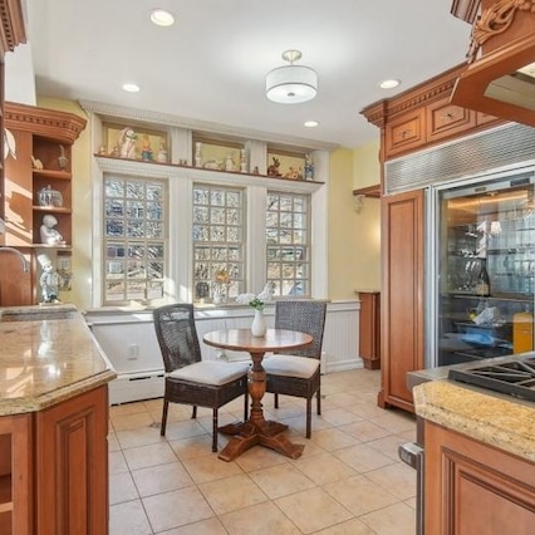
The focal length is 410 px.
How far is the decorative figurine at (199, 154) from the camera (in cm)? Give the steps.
Opposite edges: (198, 141), (199, 167)
Real size ≈ 26.7 cm
Size in the image = √((199 - 198)² + (167 - 141)²) = 26 px
Distance from the camera = focal length × real size / size in the image = 410 × 26.7 / 26 = 421.0 cm
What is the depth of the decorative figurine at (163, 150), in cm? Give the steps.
Opposite edges: (162, 140), (162, 163)
Real size ≈ 23.0 cm
Size in the image = 163 - 140 = 23 px
Distance from the camera = focal length × real size / size in the image = 410 × 23.0 / 23 = 410.0 cm
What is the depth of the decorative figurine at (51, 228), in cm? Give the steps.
Opposite edges: (52, 214), (52, 246)
Real size ≈ 26.5 cm
Size in the image = 246 - 214 = 32 px
Distance from the camera = focal length × real size / size in the image = 410 × 26.5 / 32 = 339.5 cm
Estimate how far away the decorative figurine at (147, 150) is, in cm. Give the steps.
Opposite edges: (145, 135), (149, 162)
Real size ≈ 26.5 cm
Size in the image = √((149 - 145)² + (162 - 135)²) = 27 px
Distance from the camera = focal length × real size / size in the image = 410 × 26.5 / 27 = 402.4 cm
